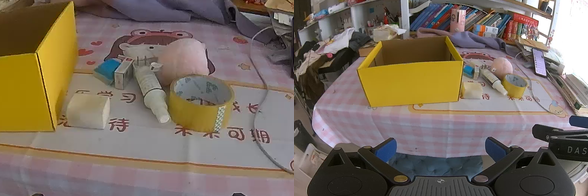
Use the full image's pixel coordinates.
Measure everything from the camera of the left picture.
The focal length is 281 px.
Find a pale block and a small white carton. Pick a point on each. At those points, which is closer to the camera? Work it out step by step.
Pale block: at (88, 111), depth ~ 35.9 cm
Small white carton: at (123, 75), depth ~ 42.4 cm
Depths: 35.9 < 42.4
Answer: pale block
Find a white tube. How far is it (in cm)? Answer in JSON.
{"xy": [151, 88], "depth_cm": 38.9}
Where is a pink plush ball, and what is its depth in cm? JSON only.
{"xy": [185, 59], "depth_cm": 39.1}
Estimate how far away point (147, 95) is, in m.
0.39
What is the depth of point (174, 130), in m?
0.37
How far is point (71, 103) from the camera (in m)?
0.37
